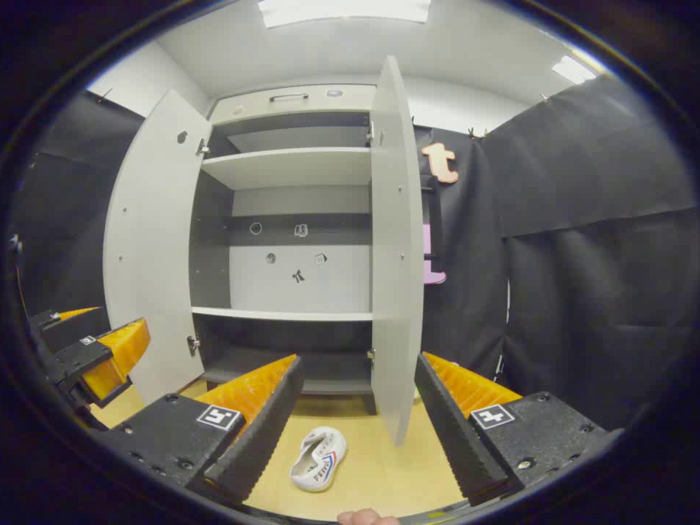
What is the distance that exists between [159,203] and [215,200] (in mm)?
284

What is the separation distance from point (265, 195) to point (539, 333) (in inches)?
54.18

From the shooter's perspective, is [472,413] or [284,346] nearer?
[472,413]

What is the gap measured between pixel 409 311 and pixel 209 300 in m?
0.601

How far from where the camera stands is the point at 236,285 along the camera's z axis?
76.6 cm

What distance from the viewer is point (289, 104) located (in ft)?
1.686

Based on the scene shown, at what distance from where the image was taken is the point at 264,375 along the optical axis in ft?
0.364

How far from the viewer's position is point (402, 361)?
0.259m

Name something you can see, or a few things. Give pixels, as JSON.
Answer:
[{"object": "floor", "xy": [389, 474]}]

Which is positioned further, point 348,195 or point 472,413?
point 348,195

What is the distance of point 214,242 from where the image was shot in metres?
0.641

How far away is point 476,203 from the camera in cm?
106.0

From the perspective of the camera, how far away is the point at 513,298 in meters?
0.986

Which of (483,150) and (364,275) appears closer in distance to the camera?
(364,275)

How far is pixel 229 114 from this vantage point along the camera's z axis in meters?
0.498

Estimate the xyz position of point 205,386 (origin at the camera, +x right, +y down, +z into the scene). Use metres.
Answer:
(-0.482, 0.457, 0.557)

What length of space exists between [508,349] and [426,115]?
161.9 centimetres

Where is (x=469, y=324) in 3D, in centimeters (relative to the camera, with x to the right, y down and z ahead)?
(60.3, 35.5, 103.4)
